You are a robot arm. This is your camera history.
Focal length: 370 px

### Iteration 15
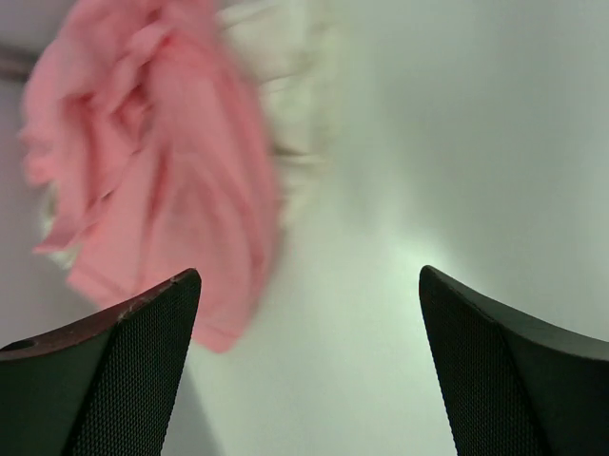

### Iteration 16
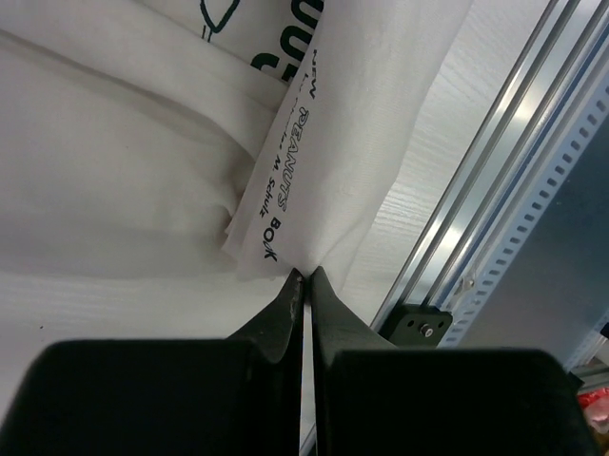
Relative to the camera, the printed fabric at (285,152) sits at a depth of 0.146 m.
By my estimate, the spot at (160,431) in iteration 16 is 0.030 m from the camera.
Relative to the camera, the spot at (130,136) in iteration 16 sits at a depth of 0.147 m.
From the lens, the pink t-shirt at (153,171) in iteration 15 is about 0.274 m away.
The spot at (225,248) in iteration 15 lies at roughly 0.285 m from the camera.
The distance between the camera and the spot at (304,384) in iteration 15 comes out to 0.334 m.
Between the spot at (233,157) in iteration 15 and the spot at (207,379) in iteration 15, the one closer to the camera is the spot at (233,157) in iteration 15.
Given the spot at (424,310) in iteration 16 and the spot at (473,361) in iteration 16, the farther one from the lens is the spot at (424,310) in iteration 16.
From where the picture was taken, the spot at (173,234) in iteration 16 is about 0.176 m away.
